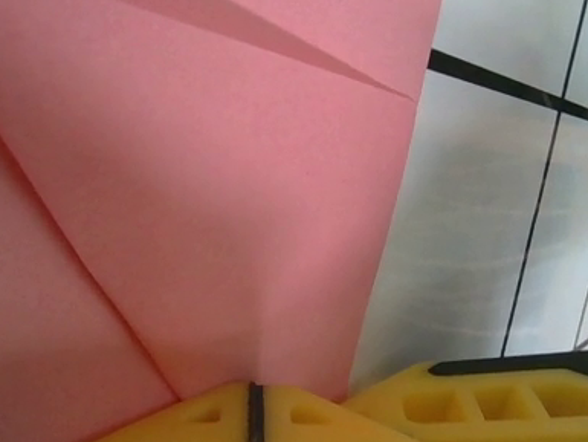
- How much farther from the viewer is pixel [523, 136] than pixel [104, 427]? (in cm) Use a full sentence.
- Pixel [523, 136] sits deeper in the scene than pixel [104, 427], by 9.0 cm.
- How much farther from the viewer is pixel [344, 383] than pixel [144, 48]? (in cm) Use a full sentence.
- Pixel [344, 383] sits deeper in the scene than pixel [144, 48], by 5.4 cm.
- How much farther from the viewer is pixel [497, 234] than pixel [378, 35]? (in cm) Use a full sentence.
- Pixel [497, 234] sits deeper in the scene than pixel [378, 35], by 6.8 cm.
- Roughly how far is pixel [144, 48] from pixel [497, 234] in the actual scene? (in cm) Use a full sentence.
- The estimated distance from pixel [497, 234] to pixel [144, 48] is 12.7 cm.
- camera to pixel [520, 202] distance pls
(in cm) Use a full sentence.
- The distance from the camera to pixel [520, 202] comes out to 17.6 cm.
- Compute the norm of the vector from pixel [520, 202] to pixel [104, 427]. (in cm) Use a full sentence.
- Pixel [104, 427] lies at a distance from pixel [520, 202] of about 13.7 cm.
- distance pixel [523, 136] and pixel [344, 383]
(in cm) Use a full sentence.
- Pixel [523, 136] and pixel [344, 383] sit about 8.8 cm from each other.
